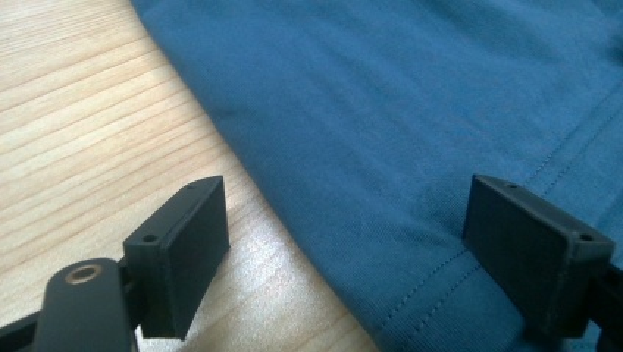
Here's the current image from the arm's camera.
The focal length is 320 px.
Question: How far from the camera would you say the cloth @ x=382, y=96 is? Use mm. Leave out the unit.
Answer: 126

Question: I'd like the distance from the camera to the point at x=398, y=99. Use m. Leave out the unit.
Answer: 0.126

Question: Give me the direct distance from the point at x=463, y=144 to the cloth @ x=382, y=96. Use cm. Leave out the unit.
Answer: 3.5

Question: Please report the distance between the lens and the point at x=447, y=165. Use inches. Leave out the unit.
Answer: 4.2

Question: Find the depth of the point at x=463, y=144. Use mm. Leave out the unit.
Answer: 114

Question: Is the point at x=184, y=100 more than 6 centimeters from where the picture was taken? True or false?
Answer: True

